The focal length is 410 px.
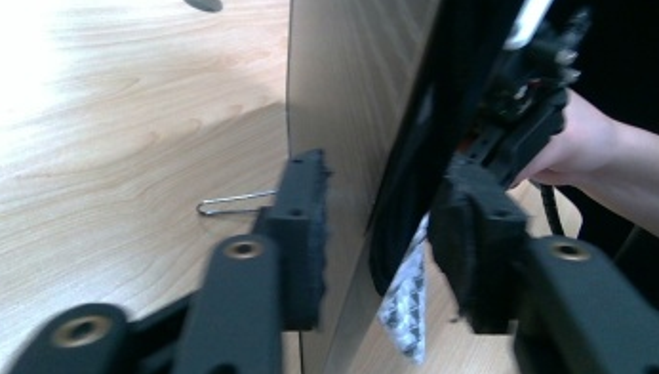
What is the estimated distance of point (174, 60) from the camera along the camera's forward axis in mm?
400

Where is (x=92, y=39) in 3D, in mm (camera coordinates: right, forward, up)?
(-213, 370, 133)

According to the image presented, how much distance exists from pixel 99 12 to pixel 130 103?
0.127 metres

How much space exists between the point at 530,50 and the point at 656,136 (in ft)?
0.568

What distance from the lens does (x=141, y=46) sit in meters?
0.393

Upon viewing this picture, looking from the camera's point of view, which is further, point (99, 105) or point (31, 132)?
point (99, 105)

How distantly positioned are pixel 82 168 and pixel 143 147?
0.046m

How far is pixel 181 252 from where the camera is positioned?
0.281m

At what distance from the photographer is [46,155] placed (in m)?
0.283

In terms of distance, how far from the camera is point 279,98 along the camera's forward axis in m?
0.431

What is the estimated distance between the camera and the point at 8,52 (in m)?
0.323

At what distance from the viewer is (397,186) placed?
6.9cm

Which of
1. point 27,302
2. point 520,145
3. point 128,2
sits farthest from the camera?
point 128,2

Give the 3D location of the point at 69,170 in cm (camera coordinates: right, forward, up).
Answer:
(-17.7, 28.3, 1.1)

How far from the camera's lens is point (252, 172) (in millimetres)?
352

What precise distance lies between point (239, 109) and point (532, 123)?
0.270m

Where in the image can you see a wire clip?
(233,203)

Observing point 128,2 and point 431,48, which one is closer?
point 431,48
